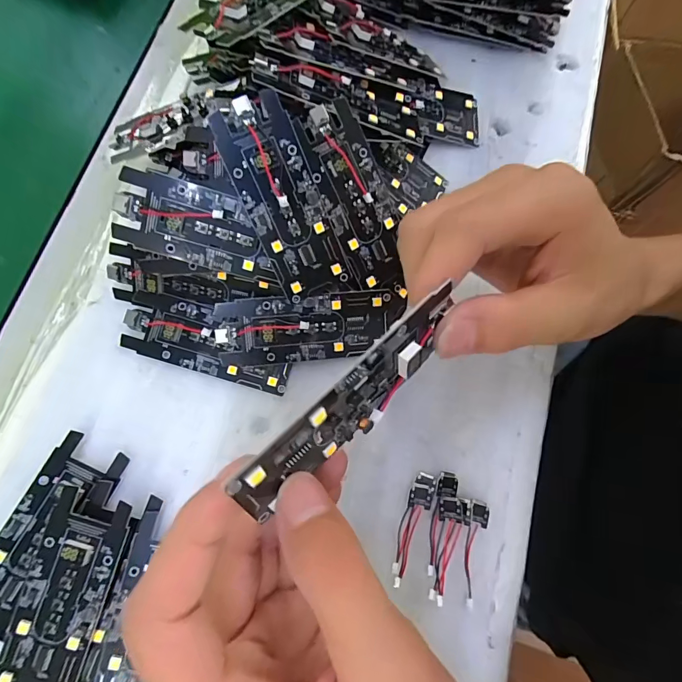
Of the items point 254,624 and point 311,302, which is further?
point 311,302

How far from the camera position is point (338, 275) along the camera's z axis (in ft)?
0.74

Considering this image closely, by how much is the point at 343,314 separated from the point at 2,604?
223mm

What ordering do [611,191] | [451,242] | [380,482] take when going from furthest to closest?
1. [611,191]
2. [380,482]
3. [451,242]

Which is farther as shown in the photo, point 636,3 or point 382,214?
point 636,3

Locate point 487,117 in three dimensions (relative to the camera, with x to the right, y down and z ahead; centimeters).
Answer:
(10.5, -16.0, 28.8)

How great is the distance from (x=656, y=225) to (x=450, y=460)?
422 mm

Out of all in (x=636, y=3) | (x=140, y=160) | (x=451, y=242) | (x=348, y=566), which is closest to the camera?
(x=348, y=566)

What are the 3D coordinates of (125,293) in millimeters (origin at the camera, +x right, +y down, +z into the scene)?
(-129, -29, 241)

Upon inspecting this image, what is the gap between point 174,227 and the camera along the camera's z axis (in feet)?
0.67

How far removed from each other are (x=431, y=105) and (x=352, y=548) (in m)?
0.28

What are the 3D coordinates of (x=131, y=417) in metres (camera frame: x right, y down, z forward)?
(-0.117, 0.043, 0.224)

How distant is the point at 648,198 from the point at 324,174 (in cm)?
40.3

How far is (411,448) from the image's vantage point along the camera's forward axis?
8.94 inches

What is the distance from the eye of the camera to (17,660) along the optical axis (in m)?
0.19

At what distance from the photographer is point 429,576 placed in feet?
0.68

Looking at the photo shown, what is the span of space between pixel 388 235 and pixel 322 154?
56 mm

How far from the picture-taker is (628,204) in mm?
436

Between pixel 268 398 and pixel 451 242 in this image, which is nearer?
pixel 451 242

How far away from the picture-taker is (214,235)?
0.21 metres

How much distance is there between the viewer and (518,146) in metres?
0.29

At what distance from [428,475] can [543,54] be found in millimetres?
319

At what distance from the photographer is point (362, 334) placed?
0.24m
